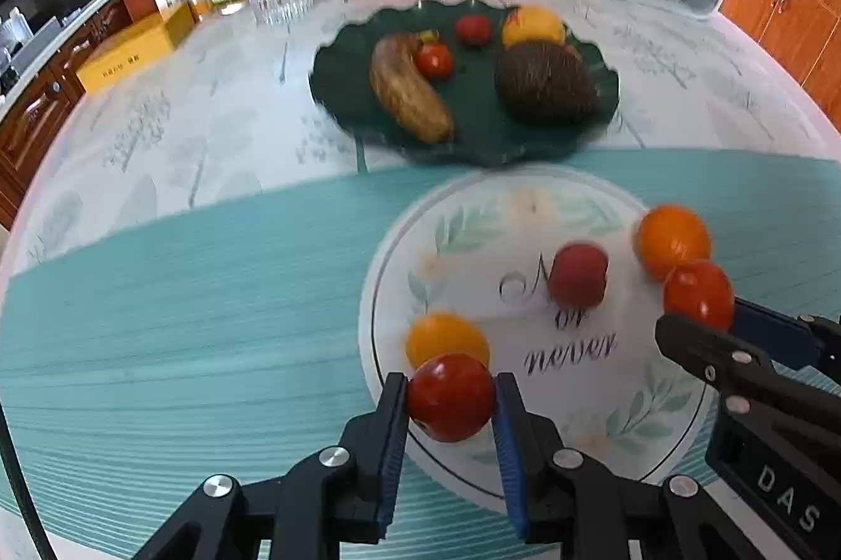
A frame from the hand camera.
Q1. Suppose a radar at the camera lens pinged once. Would the echo off the small red tomato at pixel <451, 393> arrive before the echo off the browned banana?
[A] yes
[B] no
A1. A

Q2. If you read the photo like a line of English text, does the small dark red fruit at pixel <576, 283> come after or before the middle?
[A] before
[B] after
A2. B

Q3. If this photo were rotated 180 degrees, which would then sit nearer the top edge, the browned banana or the small dark red fruit at pixel <576, 283>?
[A] the browned banana
[B] the small dark red fruit
A3. B

Q4. If y grows downward from the top of the photo, does the dark brown avocado-like fruit at pixel <541, 85> have a smaller y than the small red tomato at pixel <451, 393>?
[A] yes
[B] no
A4. A

Q5. To increase the gap between the browned banana and the dark brown avocado-like fruit at pixel <541, 85> by moving only the browned banana, do I sweep it right or left in the image?
[A] right
[B] left
A5. B

Q6. If the arm's fingers were set just wide enough for the dark brown avocado-like fruit at pixel <541, 85>, would they be too wide for the small red tomato at pixel <451, 393>?
[A] no
[B] yes
A6. B

